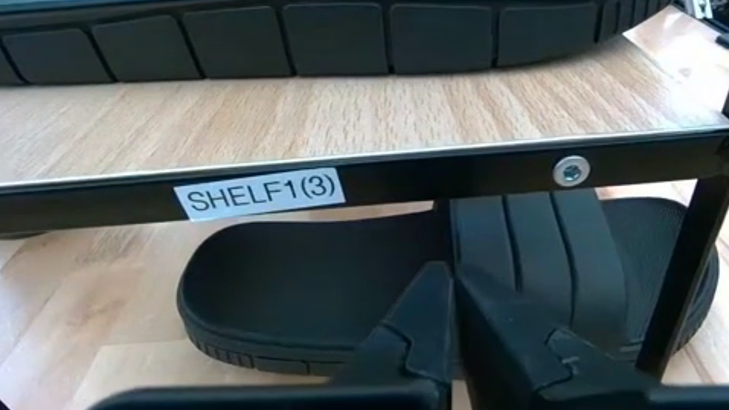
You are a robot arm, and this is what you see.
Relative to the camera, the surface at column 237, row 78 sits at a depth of 0.129 m.
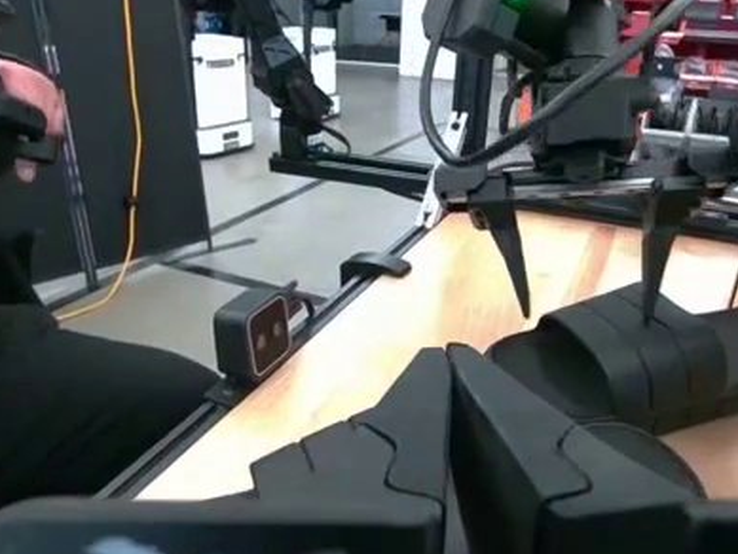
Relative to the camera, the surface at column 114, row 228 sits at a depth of 2.038 m.
